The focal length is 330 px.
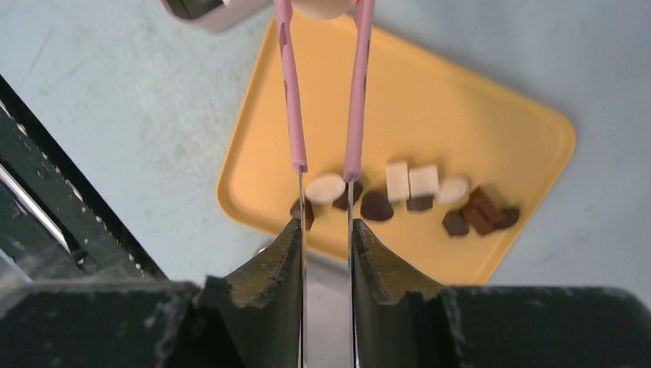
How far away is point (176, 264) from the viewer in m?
0.376

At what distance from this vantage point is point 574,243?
36.2 cm

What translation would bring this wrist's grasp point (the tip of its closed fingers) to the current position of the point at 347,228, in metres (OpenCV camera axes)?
(0.021, 0.029, 0.206)

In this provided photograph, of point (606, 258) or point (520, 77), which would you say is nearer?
point (520, 77)

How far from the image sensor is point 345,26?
11.41 inches

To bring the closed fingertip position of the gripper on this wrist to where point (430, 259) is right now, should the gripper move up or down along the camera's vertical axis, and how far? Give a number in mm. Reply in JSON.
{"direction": "down", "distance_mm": 66}

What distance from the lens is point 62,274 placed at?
0.374 metres

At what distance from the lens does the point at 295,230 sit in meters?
0.125

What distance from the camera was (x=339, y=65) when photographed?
0.991 ft

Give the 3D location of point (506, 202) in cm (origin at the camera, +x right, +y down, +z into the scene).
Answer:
(18.6, 1.9, 34.4)

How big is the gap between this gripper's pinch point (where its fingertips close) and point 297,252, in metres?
0.032

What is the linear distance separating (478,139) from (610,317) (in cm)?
31.9

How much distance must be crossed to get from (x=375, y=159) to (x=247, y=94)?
0.446ft

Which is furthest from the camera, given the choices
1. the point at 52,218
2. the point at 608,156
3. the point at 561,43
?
the point at 52,218

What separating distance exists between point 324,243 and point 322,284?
2.13 inches

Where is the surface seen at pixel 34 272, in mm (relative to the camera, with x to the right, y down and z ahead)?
(-335, 101, 374)

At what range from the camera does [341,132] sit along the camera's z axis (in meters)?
0.322

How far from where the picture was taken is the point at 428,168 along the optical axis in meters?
0.315

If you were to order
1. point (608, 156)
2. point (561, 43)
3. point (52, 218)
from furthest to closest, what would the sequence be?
point (52, 218), point (608, 156), point (561, 43)

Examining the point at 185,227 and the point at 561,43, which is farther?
the point at 185,227

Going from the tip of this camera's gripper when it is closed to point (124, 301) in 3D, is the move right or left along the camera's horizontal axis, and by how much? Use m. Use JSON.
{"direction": "left", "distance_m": 0.020}

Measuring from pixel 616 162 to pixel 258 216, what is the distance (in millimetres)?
371

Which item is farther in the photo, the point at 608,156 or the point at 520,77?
the point at 608,156

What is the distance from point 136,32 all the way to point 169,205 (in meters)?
0.169

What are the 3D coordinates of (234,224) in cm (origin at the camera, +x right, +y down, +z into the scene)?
(-10.2, 4.3, 35.8)

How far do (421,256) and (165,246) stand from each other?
0.285 m

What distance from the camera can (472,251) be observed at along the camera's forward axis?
0.364 m
